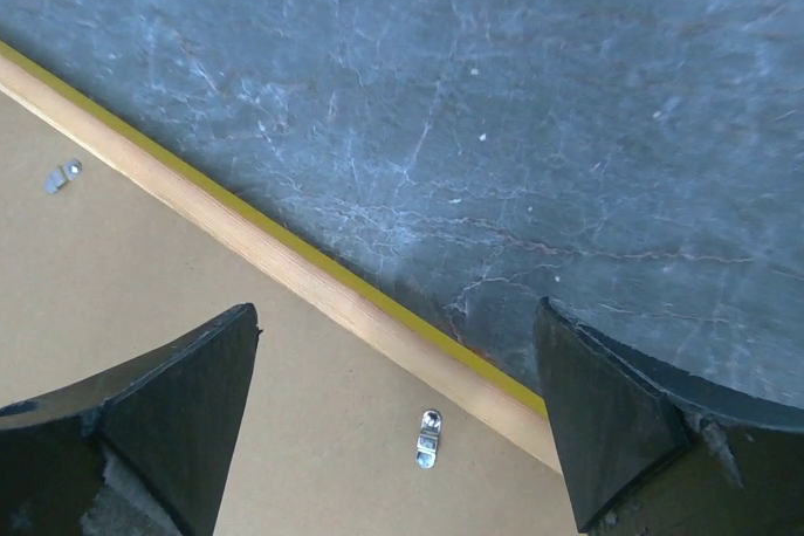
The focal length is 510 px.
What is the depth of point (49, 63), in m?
0.245
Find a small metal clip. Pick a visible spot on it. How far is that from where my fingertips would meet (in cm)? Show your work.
Where the fingertips would meet: pixel (393, 314), depth: about 15.0 cm
Small metal clip: pixel (427, 447), depth: about 20.6 cm
Ahead = object depth - fingertip depth = 20.6 - 15.0 = 5.6 cm
Right of the fingertips: about 1.3 cm
Down from the fingertips: about 6.1 cm
Straight-line distance = sqrt(ahead^2 + right^2 + down^2) = sqrt(5.6^2 + 1.3^2 + 6.1^2) = 8.4 cm
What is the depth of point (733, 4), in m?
0.178
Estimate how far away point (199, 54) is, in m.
0.226
